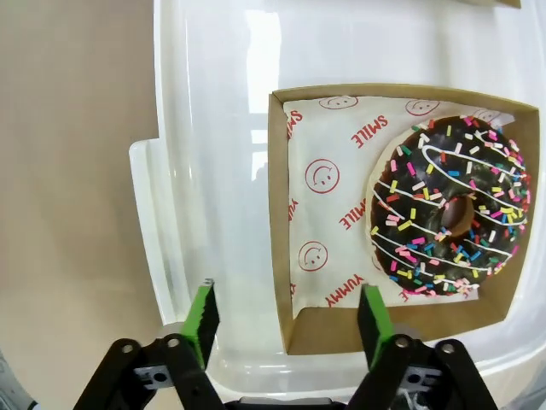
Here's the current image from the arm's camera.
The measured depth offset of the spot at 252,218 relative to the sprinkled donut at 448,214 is 1.3 inches.
